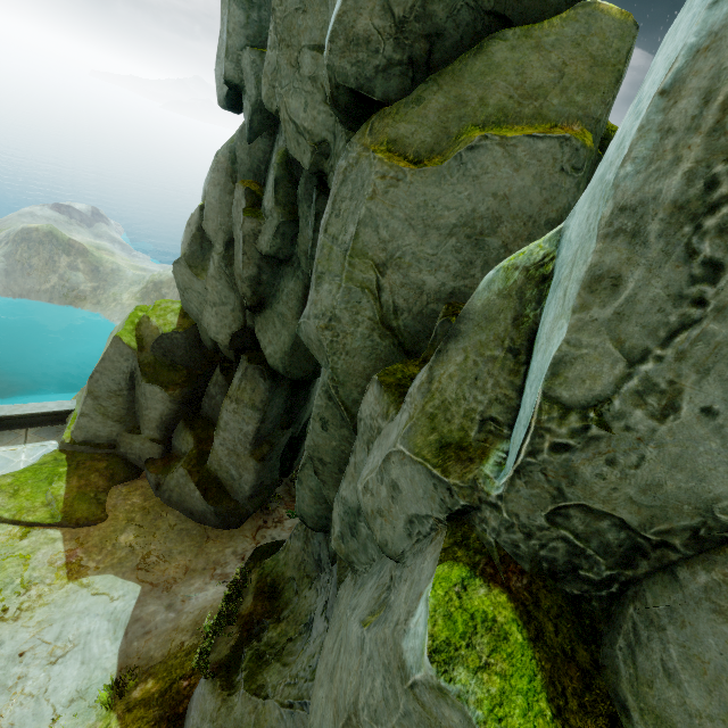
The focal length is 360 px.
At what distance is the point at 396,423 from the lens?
2.88 m

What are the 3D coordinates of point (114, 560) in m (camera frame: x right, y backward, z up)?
(-8.46, -12.34, -6.65)

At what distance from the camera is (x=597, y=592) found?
1.88m

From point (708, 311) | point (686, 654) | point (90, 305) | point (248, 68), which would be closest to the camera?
point (708, 311)

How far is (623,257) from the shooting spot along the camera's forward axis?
1.55 meters

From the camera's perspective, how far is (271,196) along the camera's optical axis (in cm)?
933

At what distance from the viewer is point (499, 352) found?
90.4 inches

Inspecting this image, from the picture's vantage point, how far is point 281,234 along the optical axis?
31.2 ft

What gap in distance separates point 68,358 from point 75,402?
27.8m

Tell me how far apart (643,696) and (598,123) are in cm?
529

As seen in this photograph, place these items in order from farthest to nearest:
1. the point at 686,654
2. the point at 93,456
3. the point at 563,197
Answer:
the point at 93,456 → the point at 563,197 → the point at 686,654

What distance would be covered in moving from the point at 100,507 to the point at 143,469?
2.60 meters

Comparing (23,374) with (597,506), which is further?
(23,374)

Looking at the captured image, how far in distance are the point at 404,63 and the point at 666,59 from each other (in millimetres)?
3605

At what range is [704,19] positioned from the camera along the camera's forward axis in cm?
134

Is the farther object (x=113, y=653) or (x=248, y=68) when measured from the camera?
(x=113, y=653)

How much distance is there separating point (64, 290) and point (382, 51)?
52483 mm

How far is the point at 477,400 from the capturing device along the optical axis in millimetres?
2307

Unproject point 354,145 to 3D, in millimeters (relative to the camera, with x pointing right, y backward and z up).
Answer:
(-120, -4523, 2721)

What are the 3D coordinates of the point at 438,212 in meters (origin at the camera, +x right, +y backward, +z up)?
(0.85, -4.17, 1.74)

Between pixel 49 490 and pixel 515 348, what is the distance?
1729cm

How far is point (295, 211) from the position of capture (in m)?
9.31

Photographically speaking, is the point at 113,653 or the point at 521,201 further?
the point at 113,653
